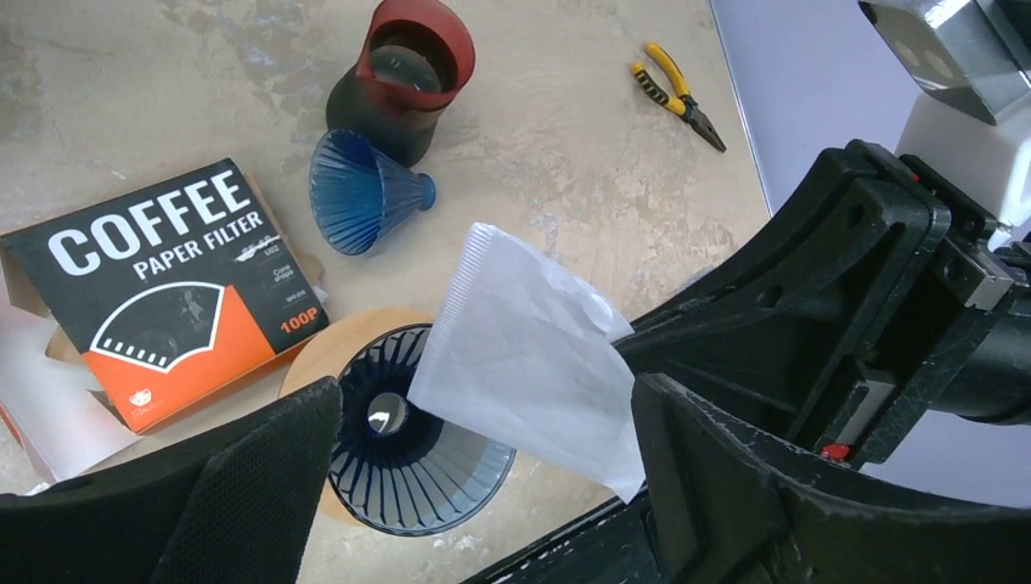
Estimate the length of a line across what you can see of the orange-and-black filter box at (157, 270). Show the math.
Physical size ≈ 13.2 cm
Edge pixels: (116, 198), (224, 384)
Apparent size = √((224 - 116)² + (384 - 198)²) = 215 px
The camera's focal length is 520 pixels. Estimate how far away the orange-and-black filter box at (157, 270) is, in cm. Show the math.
Distance = focal length × physical size / apparent size = 520 × 13.2 / 215 = 31.9 cm
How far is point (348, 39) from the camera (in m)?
0.455
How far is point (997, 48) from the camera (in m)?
0.125
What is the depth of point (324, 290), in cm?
41.8
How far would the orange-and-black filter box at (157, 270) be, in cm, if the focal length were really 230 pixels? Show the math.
Distance = focal length × physical size / apparent size = 230 × 13.2 / 215 = 14.1 cm
